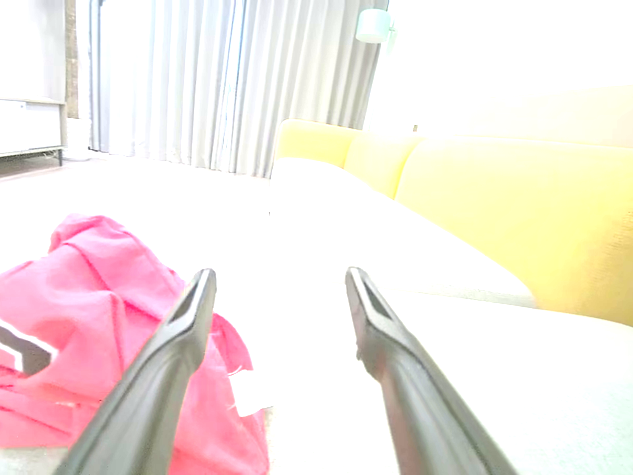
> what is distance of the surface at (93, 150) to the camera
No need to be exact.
3.3 metres.
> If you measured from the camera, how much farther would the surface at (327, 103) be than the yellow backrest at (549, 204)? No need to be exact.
2.7 metres.
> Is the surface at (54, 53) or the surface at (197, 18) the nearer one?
The surface at (54, 53).
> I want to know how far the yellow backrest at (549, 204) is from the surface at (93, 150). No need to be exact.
4.0 metres.
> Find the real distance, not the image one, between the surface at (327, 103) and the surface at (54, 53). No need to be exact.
2.6 metres.
